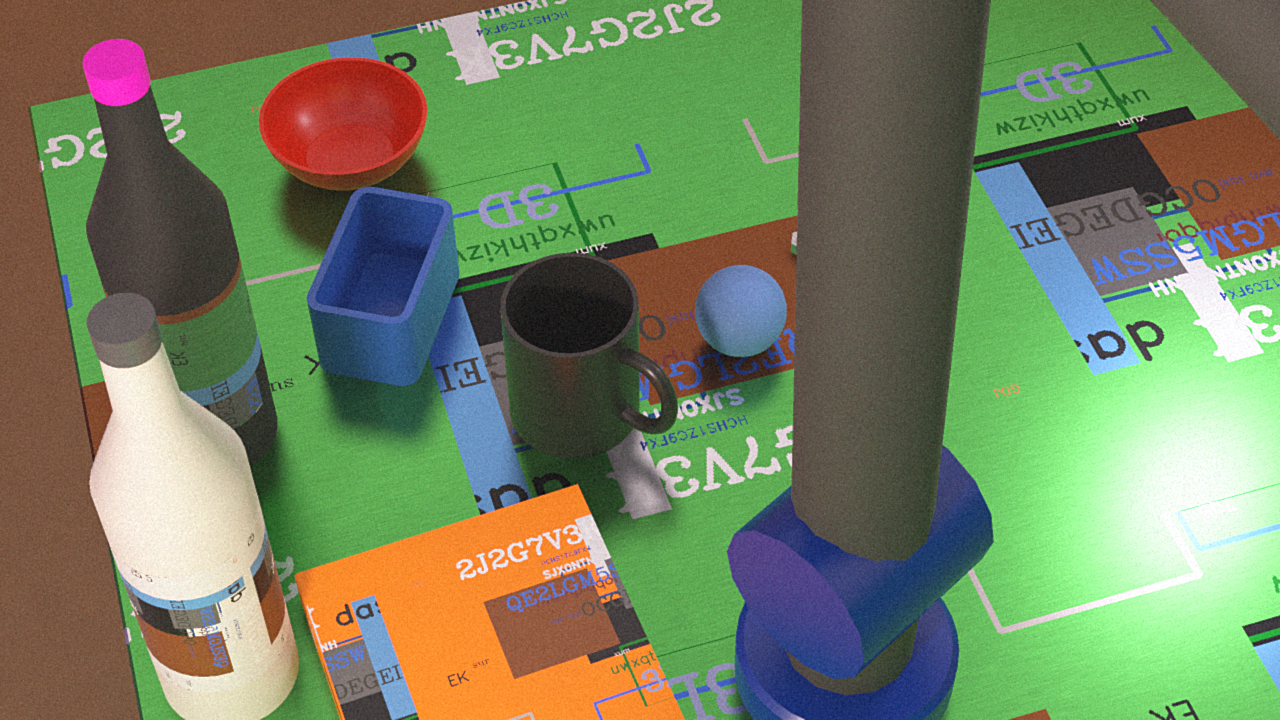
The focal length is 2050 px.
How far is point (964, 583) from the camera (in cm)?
117.2
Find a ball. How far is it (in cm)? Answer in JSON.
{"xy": [740, 311], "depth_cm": 123.7}
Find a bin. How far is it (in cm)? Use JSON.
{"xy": [383, 284], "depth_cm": 131.5}
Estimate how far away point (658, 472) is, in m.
1.223
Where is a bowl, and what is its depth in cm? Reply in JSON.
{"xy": [344, 122], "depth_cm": 140.6}
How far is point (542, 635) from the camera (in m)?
1.121
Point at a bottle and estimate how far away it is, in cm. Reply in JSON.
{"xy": [186, 530], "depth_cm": 97.3}
